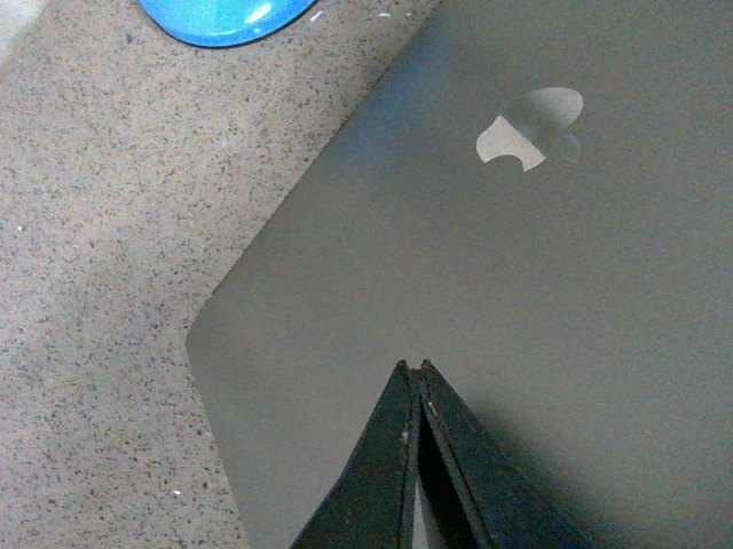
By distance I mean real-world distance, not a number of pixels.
The spot at pixel (x=151, y=328) and the spot at pixel (x=236, y=531) sit about 11 centimeters from each other.
Of the spot at pixel (x=236, y=531) and the spot at pixel (x=168, y=223), the one with the larger depth is the spot at pixel (x=168, y=223).
The estimated depth of the spot at pixel (x=238, y=302) from the camera is 22 centimeters.
Measured from the camera, the spot at pixel (x=121, y=351) is 24 centimeters away.
In camera coordinates, the spot at pixel (x=235, y=348) has a depth of 22 centimeters.
From the lens, the spot at pixel (x=151, y=328) is about 24 centimeters away.
In this image, the depth of the spot at pixel (x=155, y=479) is roughly 22 centimeters.
Measured in 3D, the distance from the spot at pixel (x=168, y=223) to the spot at pixel (x=121, y=351) is 7 centimeters.
